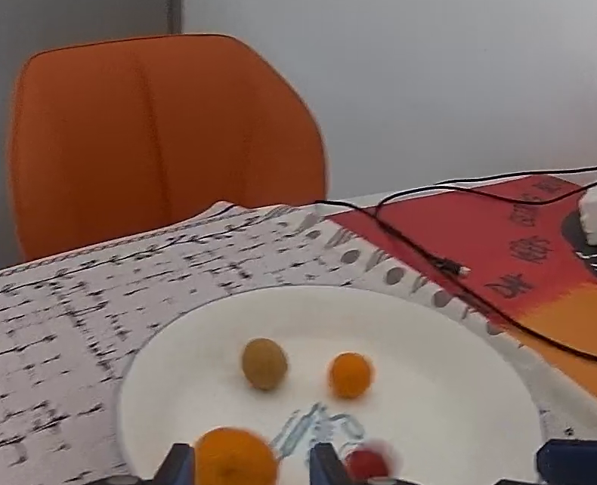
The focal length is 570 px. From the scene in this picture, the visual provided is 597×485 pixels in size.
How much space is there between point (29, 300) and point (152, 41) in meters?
0.530

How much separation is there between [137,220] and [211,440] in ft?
1.818

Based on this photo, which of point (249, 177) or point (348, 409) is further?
point (249, 177)

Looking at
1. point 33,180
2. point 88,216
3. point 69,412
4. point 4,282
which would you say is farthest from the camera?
point 88,216

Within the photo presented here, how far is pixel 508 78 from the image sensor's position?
2.877 ft

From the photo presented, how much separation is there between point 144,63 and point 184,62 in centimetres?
5.9

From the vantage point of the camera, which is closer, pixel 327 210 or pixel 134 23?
pixel 327 210

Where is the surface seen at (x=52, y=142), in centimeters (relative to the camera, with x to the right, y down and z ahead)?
(-28.6, -12.5, 61.3)

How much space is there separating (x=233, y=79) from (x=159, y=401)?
645 millimetres

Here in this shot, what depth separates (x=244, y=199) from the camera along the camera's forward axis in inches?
33.39

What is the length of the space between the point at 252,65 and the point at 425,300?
0.555 metres

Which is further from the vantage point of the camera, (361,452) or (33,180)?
(33,180)

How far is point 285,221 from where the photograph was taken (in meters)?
0.533

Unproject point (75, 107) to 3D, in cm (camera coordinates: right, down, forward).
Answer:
(-27.4, -17.6, 65.5)

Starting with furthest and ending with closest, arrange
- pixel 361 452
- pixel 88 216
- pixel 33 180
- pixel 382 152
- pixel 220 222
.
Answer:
pixel 382 152 > pixel 88 216 > pixel 33 180 > pixel 220 222 > pixel 361 452

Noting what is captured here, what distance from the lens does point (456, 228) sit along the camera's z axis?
1.873 ft

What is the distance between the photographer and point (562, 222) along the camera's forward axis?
627mm

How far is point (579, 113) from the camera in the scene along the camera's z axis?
79.0 centimetres

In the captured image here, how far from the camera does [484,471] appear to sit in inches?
9.49

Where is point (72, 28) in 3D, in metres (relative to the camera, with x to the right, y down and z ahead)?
(-0.633, -0.640, 1.453)

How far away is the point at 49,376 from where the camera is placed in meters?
0.302

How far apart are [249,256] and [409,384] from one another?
186 mm

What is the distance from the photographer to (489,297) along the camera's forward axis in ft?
1.458
